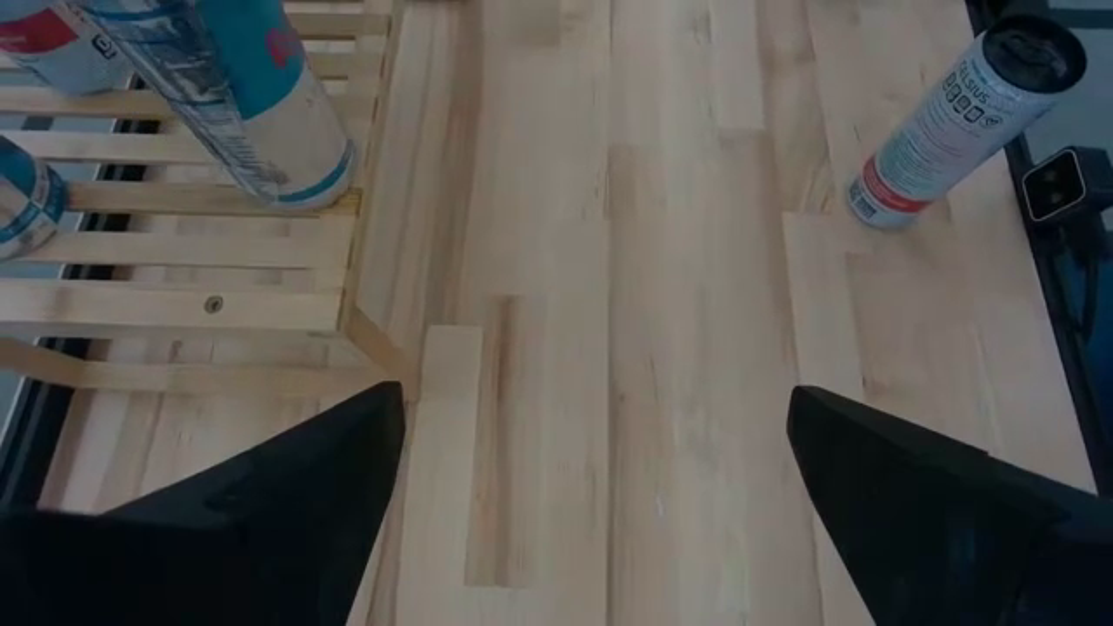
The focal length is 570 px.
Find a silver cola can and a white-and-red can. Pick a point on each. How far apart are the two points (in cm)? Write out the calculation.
Silver cola can: pixel (1021, 66), depth ≈ 30.9 cm
White-and-red can: pixel (53, 40), depth ≈ 24.8 cm
Gap across the image ≈ 48.1 cm
Depth gap = 30.9 - 24.8 = 6.1 cm
Straight-line distance = √(gap across the image² + depth gap²) = √(48.1² + 6.1²) = 48.5 cm
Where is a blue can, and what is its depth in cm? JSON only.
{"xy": [214, 51], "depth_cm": 17.6}
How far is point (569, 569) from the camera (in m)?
0.36
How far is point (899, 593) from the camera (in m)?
0.08
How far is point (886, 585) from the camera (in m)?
0.08
